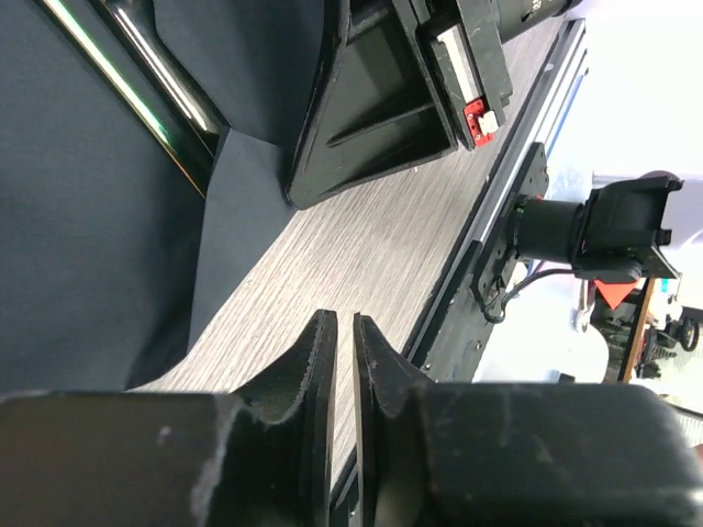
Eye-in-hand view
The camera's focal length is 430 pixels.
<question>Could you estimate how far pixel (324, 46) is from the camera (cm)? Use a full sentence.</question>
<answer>Pixel (324, 46) lies at roughly 17.2 centimetres from the camera.</answer>
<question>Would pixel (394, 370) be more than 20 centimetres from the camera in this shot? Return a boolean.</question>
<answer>false</answer>
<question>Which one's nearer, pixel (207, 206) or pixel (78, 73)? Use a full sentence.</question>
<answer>Between pixel (207, 206) and pixel (78, 73), the lens is nearest to pixel (78, 73).</answer>
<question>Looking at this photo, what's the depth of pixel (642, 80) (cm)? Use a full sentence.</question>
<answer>In this image, the depth of pixel (642, 80) is roughly 57.7 centimetres.</answer>
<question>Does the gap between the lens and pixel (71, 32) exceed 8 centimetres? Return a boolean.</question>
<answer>true</answer>
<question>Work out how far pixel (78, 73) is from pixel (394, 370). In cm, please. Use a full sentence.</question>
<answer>The distance separating pixel (78, 73) and pixel (394, 370) is roughly 13.9 centimetres.</answer>
